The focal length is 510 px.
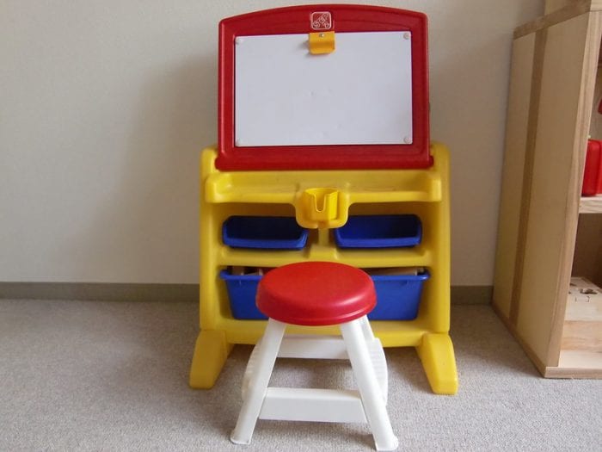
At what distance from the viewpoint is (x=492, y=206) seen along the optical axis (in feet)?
4.13

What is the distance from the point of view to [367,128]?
1.04 m

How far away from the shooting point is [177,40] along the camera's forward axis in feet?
3.93

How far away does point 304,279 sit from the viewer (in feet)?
2.68

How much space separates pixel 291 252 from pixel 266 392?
300 mm

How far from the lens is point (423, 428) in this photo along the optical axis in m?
0.85

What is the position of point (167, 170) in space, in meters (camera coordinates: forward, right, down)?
(1.28, -0.34, -0.14)

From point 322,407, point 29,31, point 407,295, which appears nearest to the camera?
point 322,407

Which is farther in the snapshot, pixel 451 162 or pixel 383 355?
pixel 451 162

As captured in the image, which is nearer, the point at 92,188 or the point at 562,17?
the point at 562,17

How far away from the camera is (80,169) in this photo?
1300 mm

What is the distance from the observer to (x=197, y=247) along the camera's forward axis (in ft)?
4.37

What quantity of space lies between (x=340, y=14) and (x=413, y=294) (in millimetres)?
587

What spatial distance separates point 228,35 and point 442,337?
75 centimetres

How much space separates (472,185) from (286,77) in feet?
1.75

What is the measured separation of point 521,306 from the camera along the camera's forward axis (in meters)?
1.11

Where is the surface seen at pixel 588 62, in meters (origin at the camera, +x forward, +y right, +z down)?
(0.84, 0.48, -0.27)

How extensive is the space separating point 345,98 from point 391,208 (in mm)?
258

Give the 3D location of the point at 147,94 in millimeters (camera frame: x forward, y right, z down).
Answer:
(1237, -374, -321)

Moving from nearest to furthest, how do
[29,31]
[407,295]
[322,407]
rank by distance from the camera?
[322,407] < [407,295] < [29,31]

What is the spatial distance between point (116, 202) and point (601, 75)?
3.89ft

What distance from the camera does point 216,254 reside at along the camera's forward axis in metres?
1.02

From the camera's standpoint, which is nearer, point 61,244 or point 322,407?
point 322,407
